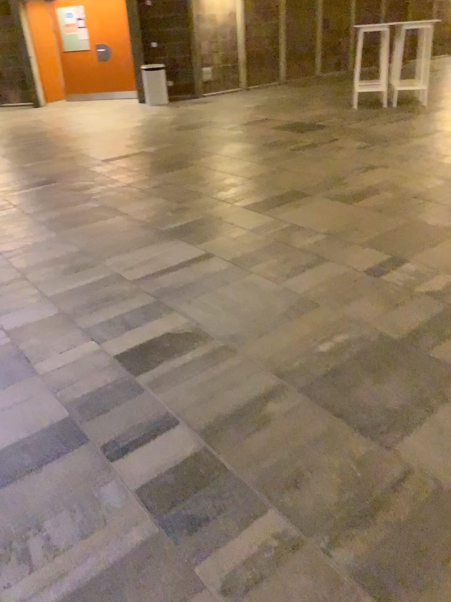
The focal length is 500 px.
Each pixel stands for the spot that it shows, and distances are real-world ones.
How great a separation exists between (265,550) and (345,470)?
402 mm

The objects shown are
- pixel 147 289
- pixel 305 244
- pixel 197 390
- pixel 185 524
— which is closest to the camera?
pixel 185 524

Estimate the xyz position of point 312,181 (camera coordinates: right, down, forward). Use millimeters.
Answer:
(835, -1075, 4715)

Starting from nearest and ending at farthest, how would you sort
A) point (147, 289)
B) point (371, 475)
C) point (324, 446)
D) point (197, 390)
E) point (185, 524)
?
1. point (185, 524)
2. point (371, 475)
3. point (324, 446)
4. point (197, 390)
5. point (147, 289)

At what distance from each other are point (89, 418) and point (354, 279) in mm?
1676

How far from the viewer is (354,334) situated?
2373 mm

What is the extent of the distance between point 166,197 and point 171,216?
53cm

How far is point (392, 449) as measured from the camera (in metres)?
1.73

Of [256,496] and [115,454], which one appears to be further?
[115,454]

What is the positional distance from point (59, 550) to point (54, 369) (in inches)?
37.3

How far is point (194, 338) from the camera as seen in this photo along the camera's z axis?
2.42 metres

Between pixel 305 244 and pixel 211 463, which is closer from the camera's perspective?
pixel 211 463

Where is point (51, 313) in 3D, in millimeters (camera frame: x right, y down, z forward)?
(-952, 101, 2736)

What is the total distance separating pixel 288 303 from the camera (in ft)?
8.77

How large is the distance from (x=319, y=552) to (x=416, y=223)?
9.10ft

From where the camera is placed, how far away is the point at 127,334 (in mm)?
2492

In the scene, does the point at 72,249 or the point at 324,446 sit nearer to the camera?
the point at 324,446

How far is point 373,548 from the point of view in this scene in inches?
55.6

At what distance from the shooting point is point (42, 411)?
201 cm

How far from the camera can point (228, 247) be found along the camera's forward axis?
3412mm

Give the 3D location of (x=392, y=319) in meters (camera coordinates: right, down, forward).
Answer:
(0.84, 0.13, 2.47)

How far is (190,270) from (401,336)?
1352 mm

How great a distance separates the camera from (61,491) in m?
1.64
